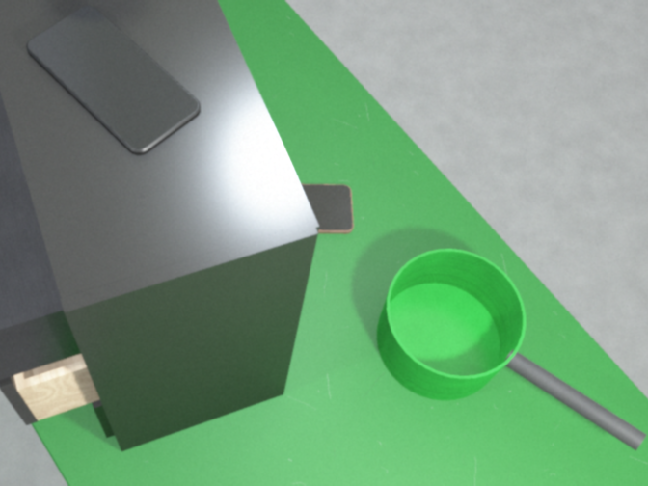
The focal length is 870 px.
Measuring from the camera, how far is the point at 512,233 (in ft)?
7.548

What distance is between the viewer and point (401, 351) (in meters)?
1.034

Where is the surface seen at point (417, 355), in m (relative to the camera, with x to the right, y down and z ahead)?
(0.120, 0.145, 1.122)

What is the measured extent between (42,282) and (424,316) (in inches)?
20.83

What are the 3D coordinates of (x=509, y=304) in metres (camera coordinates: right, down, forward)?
(0.233, 0.077, 1.100)

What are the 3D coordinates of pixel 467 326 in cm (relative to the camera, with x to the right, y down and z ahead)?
(18.8, 11.0, 114.8)

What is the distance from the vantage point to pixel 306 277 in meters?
0.774

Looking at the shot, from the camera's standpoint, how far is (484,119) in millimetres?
2465

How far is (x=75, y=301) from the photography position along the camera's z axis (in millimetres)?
653

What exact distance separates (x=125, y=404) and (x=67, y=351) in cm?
14.3

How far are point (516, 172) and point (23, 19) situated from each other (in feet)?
5.925

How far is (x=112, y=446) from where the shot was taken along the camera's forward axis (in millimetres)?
1029

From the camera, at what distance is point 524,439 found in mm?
1090

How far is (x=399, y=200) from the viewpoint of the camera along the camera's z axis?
123.2 cm

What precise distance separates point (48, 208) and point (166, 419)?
0.378 m

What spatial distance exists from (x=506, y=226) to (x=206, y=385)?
1.519 m

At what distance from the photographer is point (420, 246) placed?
3.941 feet
